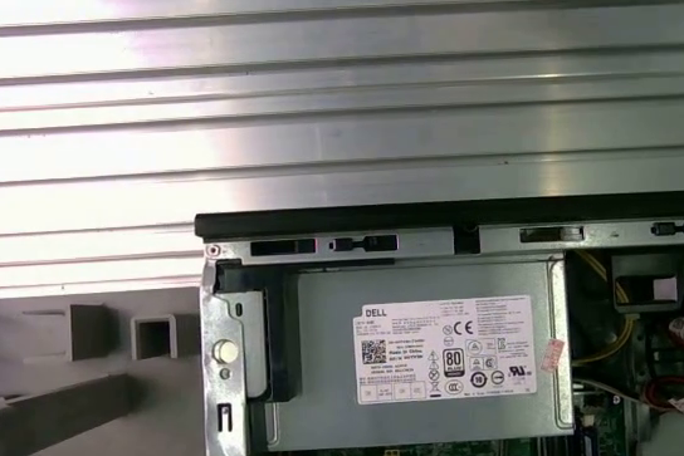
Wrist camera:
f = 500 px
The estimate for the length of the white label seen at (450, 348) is 77 mm.
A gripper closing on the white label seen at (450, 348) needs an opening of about 42 mm.
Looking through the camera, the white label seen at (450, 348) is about 214 mm away.
